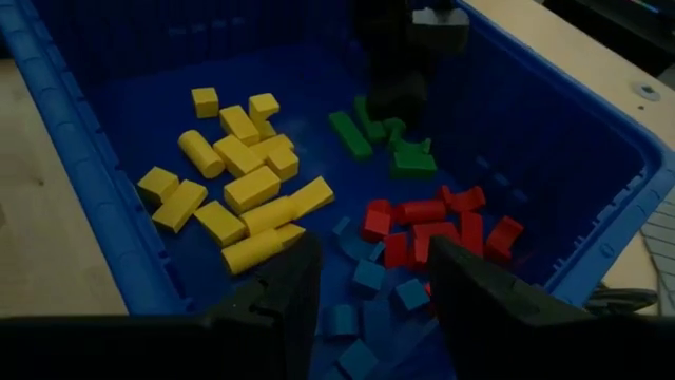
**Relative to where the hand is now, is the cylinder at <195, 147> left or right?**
left

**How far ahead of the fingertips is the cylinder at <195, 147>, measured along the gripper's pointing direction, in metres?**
0.314

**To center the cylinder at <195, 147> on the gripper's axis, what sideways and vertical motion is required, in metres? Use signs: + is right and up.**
(-0.189, -0.040)

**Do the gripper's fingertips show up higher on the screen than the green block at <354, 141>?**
no

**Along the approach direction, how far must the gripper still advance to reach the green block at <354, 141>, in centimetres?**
39.7

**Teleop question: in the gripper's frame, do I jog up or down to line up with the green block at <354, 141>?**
down

